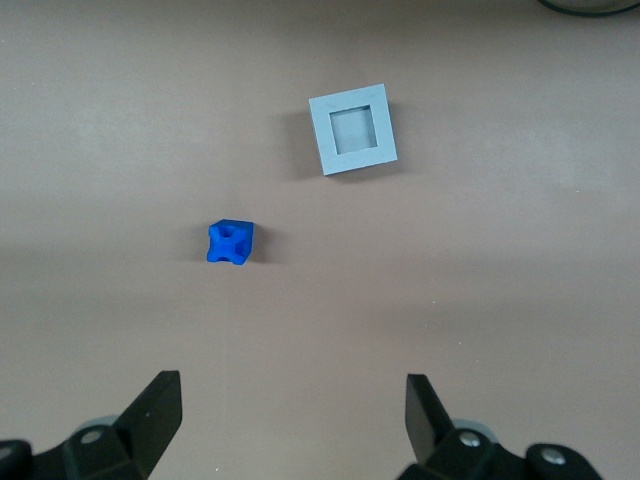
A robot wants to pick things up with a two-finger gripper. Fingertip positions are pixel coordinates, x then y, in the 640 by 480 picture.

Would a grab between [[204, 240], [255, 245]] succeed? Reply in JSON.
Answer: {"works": true}

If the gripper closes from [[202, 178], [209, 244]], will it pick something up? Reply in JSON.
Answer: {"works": false, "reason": "finger_hits_object"}

